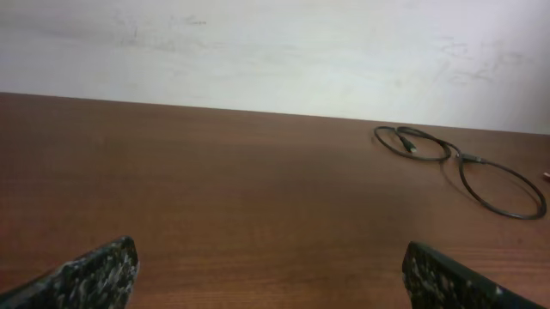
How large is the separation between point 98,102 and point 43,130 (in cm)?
13.0

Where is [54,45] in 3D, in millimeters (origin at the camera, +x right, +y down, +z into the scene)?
(-406, -203, 507)

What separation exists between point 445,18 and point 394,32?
0.357 feet

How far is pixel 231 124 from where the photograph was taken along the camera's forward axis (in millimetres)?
557

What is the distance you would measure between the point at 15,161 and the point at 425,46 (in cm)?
75.3

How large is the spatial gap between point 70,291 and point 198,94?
564 mm

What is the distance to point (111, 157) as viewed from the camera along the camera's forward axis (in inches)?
16.03

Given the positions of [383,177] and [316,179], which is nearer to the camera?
[316,179]

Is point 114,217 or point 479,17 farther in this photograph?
point 479,17

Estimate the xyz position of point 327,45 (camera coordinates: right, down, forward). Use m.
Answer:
(0.107, -0.226, 0.571)

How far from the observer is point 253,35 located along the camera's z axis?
0.544m

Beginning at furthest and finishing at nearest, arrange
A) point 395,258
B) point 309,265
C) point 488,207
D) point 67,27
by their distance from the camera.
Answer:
point 67,27 > point 488,207 > point 395,258 > point 309,265

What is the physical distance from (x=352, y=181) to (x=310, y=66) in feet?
0.908

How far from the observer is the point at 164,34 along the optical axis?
0.523m

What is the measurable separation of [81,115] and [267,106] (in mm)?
359

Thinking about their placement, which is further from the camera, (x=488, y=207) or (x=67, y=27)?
(x=67, y=27)

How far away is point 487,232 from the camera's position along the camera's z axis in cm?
38.3

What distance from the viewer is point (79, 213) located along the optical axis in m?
0.312

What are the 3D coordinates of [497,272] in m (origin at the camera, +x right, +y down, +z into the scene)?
(0.260, 0.138, 0.323)

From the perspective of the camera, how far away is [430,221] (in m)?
0.385

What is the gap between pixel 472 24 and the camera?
0.587 m

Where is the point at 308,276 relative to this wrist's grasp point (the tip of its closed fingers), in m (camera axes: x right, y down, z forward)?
(0.034, 0.091, 0.189)

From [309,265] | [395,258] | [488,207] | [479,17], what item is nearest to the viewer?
[309,265]

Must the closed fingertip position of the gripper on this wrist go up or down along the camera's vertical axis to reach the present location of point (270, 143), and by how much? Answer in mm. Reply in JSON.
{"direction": "up", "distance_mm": 55}

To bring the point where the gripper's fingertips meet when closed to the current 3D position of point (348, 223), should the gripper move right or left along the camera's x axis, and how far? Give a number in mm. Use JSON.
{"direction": "right", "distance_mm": 95}

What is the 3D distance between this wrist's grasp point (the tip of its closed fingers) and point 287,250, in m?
0.227

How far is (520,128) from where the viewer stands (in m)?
0.750
